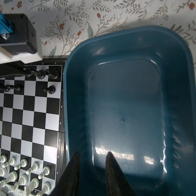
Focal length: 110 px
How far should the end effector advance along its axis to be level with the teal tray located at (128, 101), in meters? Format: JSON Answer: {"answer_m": 0.111}
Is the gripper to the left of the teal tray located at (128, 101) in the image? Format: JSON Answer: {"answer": true}
